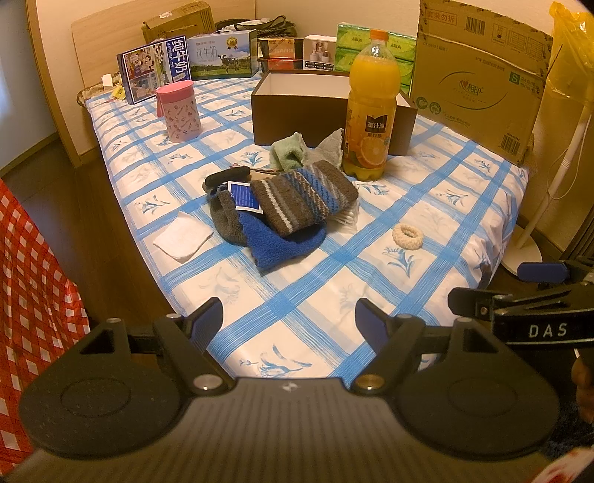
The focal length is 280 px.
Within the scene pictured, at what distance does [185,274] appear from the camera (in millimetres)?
354

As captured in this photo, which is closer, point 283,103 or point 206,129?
point 283,103

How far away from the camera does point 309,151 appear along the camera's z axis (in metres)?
0.47

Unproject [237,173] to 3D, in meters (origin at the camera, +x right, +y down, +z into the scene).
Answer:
(-0.079, -0.093, 0.408)

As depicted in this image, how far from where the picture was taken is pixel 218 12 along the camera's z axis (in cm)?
145.9

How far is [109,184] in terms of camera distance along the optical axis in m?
1.39

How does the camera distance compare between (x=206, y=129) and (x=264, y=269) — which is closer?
(x=264, y=269)

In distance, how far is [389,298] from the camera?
0.33 meters

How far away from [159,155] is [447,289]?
0.63 metres

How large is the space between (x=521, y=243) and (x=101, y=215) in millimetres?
2058

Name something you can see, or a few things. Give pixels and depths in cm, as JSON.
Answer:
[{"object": "blue fuzzy sock", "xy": [286, 243], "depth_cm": 35.3}, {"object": "orange juice bottle", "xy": [369, 108], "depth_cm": 40.9}, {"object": "striped grey-and-blue knit sock", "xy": [303, 200], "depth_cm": 37.5}, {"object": "open brown box", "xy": [316, 108], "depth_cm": 50.6}, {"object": "pale green cloth", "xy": [290, 152], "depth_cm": 45.6}, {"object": "cream scrunchie", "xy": [407, 236], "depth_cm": 38.4}]

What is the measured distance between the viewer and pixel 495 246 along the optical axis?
410 millimetres

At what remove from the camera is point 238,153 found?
567mm

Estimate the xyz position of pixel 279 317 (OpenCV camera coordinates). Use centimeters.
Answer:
(-1.1, 9.6, 31.4)

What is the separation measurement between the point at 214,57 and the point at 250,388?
1.22m

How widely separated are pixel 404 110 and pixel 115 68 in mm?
1710

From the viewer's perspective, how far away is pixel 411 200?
1.507 ft

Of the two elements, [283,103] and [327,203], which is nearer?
[327,203]
